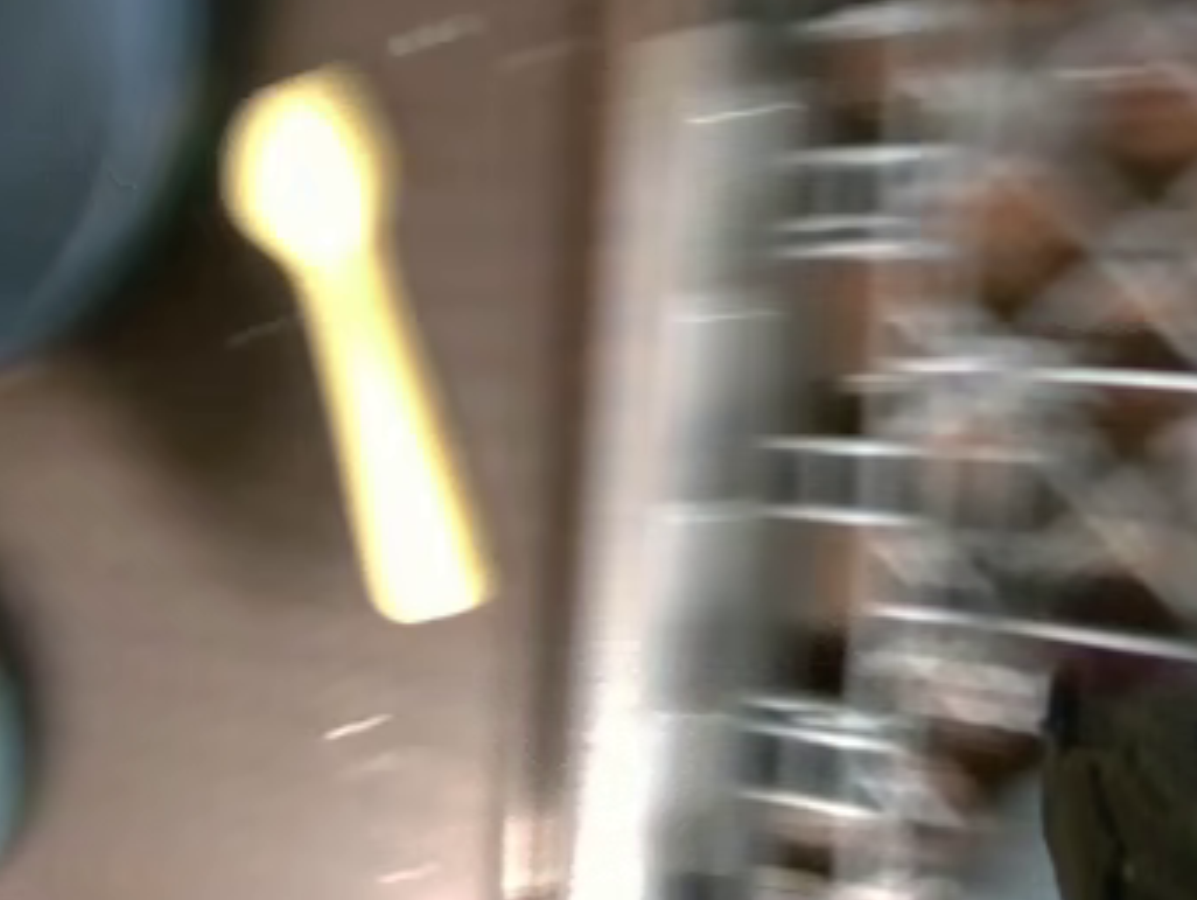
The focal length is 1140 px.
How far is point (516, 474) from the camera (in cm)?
30.4
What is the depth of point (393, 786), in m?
0.318
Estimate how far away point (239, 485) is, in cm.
34.0
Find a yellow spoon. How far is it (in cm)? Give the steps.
Position in the image: (306, 152)
Edges: (287, 85), (411, 621)
Span in the image = sqrt((411 - 287)^2 + (621 - 85)^2) = 550 px
True span ≈ 15.7 cm
Distance = focal length * true span / span in the image = 1140 * 15.7 / 550 = 32.5 cm
